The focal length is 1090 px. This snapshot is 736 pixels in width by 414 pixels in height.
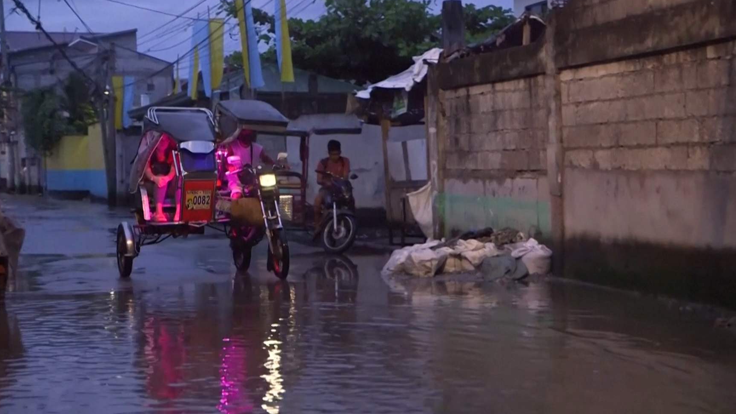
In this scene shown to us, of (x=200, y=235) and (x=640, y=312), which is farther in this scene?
(x=200, y=235)

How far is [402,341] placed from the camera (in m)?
8.62

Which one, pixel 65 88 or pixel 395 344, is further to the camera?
pixel 65 88

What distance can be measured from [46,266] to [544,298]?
7.49 m

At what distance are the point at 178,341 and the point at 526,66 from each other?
6106 mm

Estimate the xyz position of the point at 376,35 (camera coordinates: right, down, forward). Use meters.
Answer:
(0.22, -4.73, 29.95)

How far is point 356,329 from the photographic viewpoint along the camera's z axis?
9.30 meters

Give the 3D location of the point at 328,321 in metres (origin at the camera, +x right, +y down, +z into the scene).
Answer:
(-0.35, 1.03, 9.73)

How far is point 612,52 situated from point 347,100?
13.8 m

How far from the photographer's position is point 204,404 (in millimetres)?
6616

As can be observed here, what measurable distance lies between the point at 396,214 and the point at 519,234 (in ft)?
17.2

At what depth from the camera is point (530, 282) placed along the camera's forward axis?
40.6 feet

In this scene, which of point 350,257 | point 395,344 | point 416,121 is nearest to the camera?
point 395,344

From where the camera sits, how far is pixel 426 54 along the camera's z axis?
17.0 metres

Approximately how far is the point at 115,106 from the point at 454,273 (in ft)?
101

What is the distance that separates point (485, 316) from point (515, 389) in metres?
2.95

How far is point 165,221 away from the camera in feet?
45.2

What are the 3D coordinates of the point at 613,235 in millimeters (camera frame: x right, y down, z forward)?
(2572, 304, 11366)

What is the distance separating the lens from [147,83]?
62.0 meters

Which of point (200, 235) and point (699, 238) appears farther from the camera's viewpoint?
point (200, 235)

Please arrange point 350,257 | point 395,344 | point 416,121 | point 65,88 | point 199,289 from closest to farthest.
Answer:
point 395,344 → point 199,289 → point 350,257 → point 416,121 → point 65,88

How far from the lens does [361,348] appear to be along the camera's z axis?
837cm

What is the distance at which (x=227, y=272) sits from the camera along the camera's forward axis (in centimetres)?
1408
